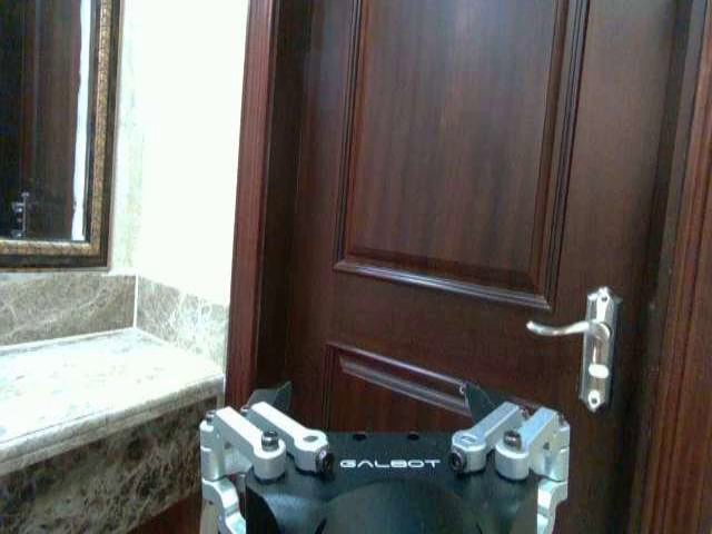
Depth of the spot at pixel column 542, row 230 from the viewer? Reply in plain English. Close to 25.0 inches.
Depth of the spot at pixel column 198, row 248 from the viewer? Reply in plain English. Close to 35.8 inches.
Depth of the spot at pixel column 398, row 196 from the viewer? Reply in plain English. Close to 30.1 inches.
